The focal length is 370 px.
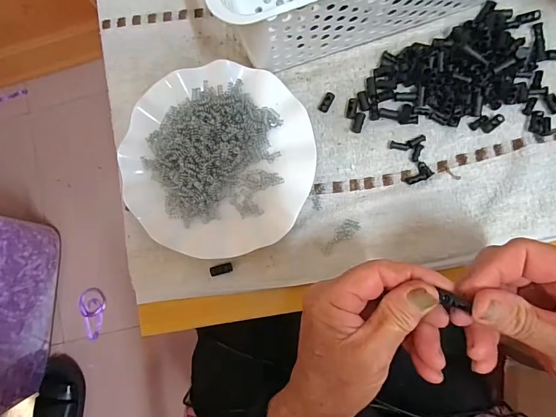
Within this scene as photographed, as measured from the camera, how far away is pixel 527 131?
0.344m

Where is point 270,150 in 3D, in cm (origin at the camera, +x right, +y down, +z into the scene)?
(-0.8, -5.7, 35.6)

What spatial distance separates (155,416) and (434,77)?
35.19 inches

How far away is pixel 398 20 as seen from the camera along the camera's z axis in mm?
332

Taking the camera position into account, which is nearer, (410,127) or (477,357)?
(477,357)

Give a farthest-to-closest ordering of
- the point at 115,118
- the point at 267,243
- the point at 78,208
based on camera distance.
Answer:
the point at 78,208, the point at 115,118, the point at 267,243

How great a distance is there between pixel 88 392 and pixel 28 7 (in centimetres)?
87.3

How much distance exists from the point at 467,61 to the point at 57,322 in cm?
94.5

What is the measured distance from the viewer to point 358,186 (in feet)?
1.159

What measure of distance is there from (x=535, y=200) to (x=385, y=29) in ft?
0.665

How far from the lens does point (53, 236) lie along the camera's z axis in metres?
0.836

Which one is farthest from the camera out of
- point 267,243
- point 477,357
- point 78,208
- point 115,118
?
point 78,208

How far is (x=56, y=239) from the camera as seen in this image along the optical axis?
2.766 feet

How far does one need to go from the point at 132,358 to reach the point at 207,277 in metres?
0.649

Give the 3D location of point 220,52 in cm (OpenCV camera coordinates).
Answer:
(-6.0, -16.1, 37.6)

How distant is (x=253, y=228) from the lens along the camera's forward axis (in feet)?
1.110

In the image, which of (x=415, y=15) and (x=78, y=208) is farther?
(x=78, y=208)

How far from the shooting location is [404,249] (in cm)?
34.1

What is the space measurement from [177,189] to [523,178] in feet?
1.036

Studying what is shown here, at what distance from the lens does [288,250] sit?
348 mm

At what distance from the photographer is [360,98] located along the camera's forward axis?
356mm

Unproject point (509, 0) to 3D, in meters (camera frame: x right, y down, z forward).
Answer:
(0.212, -0.191, 0.350)

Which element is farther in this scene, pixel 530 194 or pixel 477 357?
pixel 530 194
